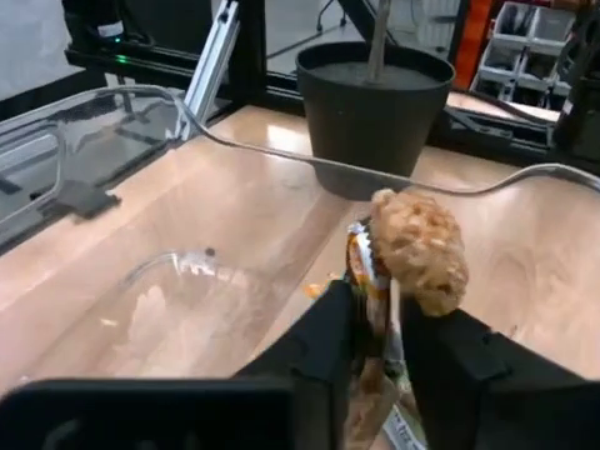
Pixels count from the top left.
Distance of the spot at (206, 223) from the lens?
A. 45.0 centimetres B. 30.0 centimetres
B
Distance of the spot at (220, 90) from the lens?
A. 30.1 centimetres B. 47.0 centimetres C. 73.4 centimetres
B
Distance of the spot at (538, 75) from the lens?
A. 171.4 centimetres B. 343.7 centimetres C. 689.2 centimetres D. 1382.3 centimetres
A
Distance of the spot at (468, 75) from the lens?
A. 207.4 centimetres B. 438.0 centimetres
A
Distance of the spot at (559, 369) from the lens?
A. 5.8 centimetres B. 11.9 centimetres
A
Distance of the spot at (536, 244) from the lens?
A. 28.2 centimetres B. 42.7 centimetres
A
